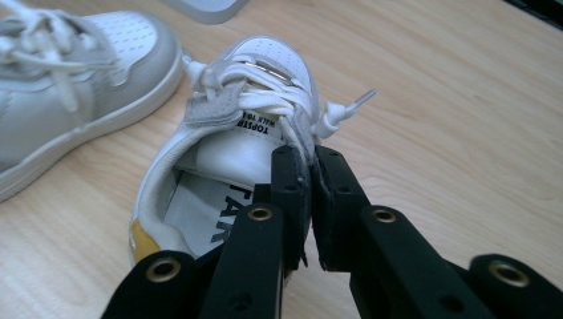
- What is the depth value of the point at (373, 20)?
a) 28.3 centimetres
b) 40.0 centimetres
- a)
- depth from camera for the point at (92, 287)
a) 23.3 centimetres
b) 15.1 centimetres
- b)
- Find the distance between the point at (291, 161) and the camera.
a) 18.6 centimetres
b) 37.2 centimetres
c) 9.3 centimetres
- c)
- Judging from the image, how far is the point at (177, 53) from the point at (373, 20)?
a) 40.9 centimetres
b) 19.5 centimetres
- b)
